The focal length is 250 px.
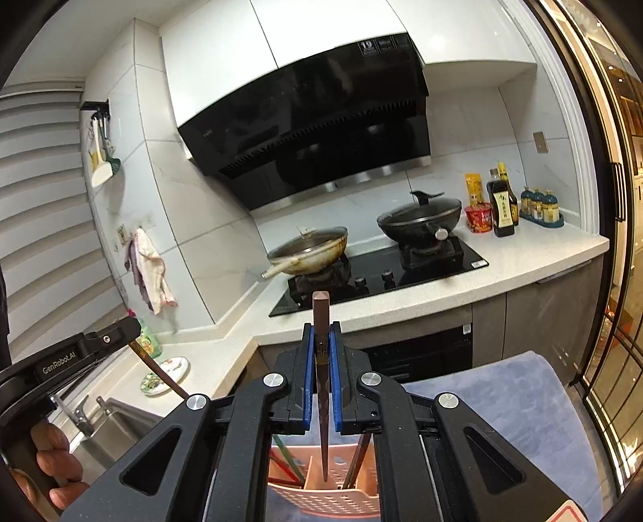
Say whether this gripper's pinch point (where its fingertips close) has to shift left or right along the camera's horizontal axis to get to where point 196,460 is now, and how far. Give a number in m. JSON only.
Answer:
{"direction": "left", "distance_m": 0.034}

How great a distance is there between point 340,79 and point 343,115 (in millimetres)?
139

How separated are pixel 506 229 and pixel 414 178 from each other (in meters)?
0.475

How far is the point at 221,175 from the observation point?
947 mm

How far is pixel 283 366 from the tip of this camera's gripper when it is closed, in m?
0.044

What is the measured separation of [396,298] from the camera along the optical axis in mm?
693

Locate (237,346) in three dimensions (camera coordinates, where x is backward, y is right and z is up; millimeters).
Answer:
(-725, -267, -240)

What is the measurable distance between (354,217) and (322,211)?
15.7 centimetres

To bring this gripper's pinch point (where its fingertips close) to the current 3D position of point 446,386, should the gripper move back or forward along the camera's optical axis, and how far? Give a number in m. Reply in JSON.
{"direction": "forward", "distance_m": 0.278}

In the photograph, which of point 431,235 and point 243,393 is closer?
point 243,393

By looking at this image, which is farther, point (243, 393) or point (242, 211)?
point (242, 211)

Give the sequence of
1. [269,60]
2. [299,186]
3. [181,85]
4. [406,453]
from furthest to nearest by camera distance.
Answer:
[299,186] → [181,85] → [269,60] → [406,453]

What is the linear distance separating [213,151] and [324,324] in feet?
3.095

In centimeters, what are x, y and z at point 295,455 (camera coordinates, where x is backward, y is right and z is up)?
(-26.1, -3.7, -24.6)

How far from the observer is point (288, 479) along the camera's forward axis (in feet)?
0.841

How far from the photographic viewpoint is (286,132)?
2.563 feet

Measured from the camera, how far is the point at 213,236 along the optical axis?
0.902 m

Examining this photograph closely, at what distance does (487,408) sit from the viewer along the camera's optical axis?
31.4 cm

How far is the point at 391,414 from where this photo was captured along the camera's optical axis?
6.0 centimetres

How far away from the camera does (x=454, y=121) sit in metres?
0.896

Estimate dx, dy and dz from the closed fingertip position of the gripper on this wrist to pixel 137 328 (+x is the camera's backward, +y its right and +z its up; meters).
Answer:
(-0.024, -0.148, -0.010)

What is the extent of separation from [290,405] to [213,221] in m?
0.978

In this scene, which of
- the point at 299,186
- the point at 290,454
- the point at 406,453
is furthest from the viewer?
the point at 299,186

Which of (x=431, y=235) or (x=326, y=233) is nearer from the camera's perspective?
(x=431, y=235)

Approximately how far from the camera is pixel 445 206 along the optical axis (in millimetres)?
733

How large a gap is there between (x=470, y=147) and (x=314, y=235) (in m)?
0.857

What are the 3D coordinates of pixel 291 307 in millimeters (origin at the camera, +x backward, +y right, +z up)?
(-864, -112, -131)
